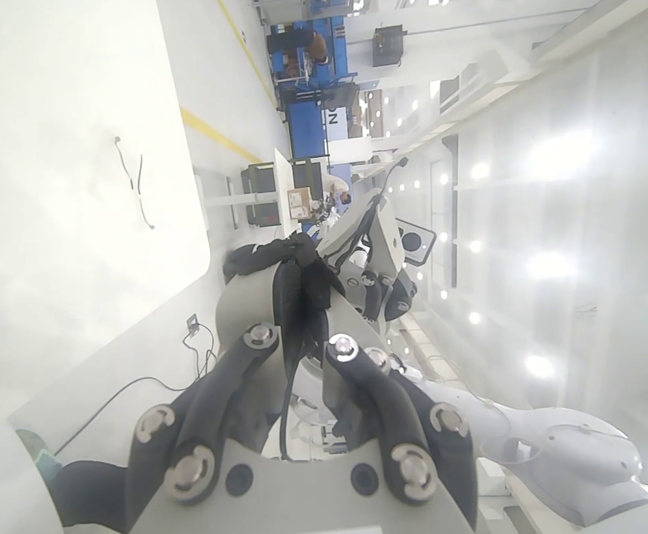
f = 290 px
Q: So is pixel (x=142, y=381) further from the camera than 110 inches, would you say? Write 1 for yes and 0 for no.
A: 0
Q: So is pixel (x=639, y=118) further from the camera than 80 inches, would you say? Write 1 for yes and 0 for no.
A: 1
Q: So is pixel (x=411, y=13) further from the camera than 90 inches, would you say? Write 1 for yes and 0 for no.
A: 1
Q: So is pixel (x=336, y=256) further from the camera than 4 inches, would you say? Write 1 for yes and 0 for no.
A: 1
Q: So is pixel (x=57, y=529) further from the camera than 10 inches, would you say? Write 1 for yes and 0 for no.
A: 1
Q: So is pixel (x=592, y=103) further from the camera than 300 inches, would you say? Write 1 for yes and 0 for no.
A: 0
